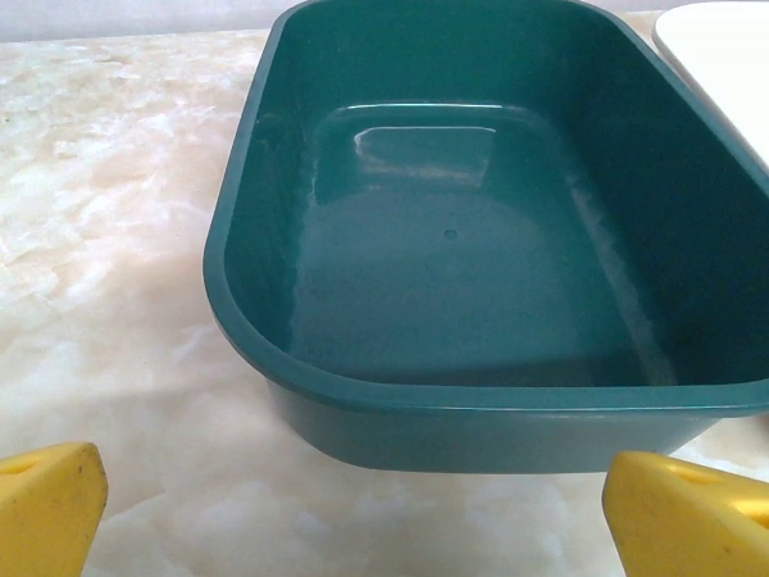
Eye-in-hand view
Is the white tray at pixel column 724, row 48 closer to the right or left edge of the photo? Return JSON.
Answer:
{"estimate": "right"}
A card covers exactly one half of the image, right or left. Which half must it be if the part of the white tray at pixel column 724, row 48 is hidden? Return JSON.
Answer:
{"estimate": "right"}
